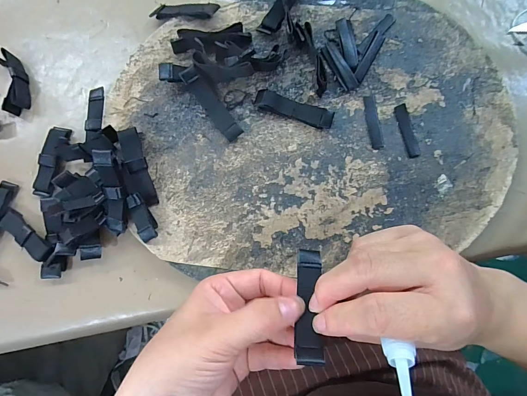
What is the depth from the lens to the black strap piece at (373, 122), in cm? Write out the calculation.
Opposite edges: (368, 96), (378, 149)
Actual span across the view ≈ 4.8 cm
Apparent span = √((378 − 368)² + (149 − 96)²) = 54 px
Focal length ≈ 300 px
Distance from the camera = focal length × actual span / apparent span = 300 × 4.8 / 54 = 26.7 cm
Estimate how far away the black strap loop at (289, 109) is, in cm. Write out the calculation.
Opposite edges: (255, 96), (332, 122)
Actual span across the view ≈ 7.1 cm
Apparent span = √((332 − 255)² + (122 − 96)²) = 81 px
Distance from the camera = focal length × actual span / apparent span = 300 × 7.1 / 81 = 26.3 cm
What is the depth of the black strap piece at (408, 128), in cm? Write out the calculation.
Opposite edges: (398, 105), (415, 158)
Actual span across the view ≈ 4.8 cm
Apparent span = √((415 − 398)² + (158 − 105)²) = 56 px
Distance from the camera = focal length × actual span / apparent span = 300 × 4.8 / 56 = 25.7 cm
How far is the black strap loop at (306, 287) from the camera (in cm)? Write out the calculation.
Opposite edges: (306, 249), (309, 365)
Actual span across the view ≈ 7.1 cm
Apparent span = √((309 − 306)² + (365 − 249)²) = 116 px
Distance from the camera = focal length × actual span / apparent span = 300 × 7.1 / 116 = 18.4 cm
